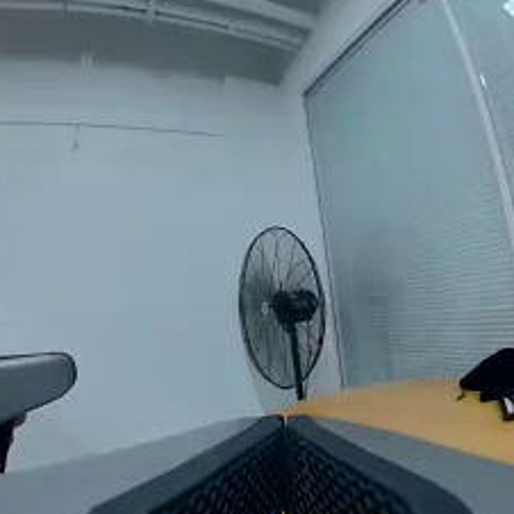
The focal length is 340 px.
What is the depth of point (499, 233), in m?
1.127
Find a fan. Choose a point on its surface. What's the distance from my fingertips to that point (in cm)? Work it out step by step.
Where the fingertips would meet: pixel (275, 399), depth ≈ 10.7 cm
Fan: pixel (280, 294), depth ≈ 167.4 cm
Forward = object depth − fingertip depth = 167.4 − 10.7 = 156.7 cm
Right of the fingertips ≈ -7.2 cm
Down from the fingertips ≈ 22.6 cm
Distance = √(forward² + right² + down²) = √(156.7² + (-7.2)² + 22.6²) = 158.5 cm
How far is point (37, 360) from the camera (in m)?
0.145
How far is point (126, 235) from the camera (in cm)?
172.2
